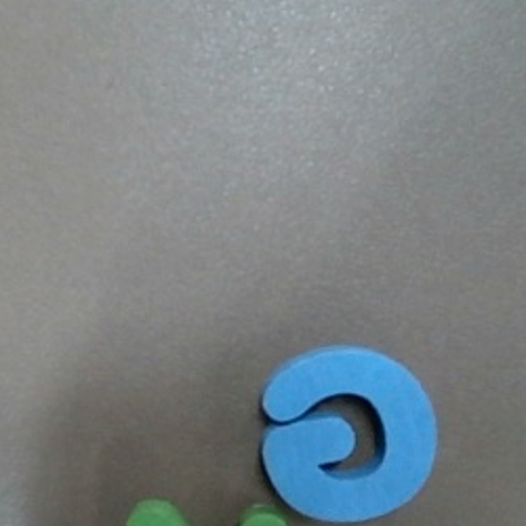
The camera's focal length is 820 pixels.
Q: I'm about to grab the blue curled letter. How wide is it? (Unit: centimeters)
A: 3.0
